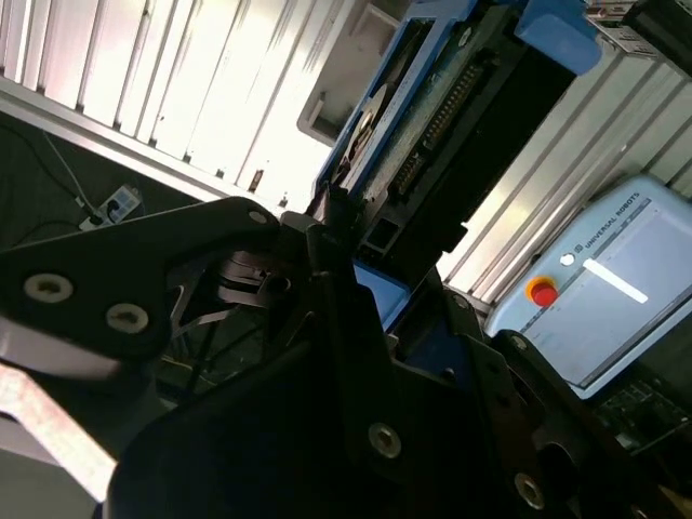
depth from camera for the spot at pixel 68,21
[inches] about 16.5 inches
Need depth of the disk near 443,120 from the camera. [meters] about 0.114 meters
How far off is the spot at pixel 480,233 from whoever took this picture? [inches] about 21.3 inches
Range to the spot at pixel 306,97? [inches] about 18.0 inches
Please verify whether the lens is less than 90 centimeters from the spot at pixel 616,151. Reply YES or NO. YES
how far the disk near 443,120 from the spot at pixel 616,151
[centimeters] about 48.4 centimeters
